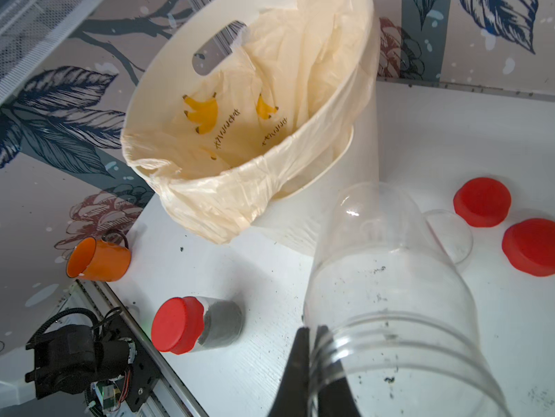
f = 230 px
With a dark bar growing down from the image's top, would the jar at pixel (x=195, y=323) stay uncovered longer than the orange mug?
Yes.
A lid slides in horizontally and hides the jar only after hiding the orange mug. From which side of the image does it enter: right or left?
Left.
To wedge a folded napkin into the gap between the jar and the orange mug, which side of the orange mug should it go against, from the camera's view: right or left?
Right.
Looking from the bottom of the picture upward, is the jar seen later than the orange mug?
No.
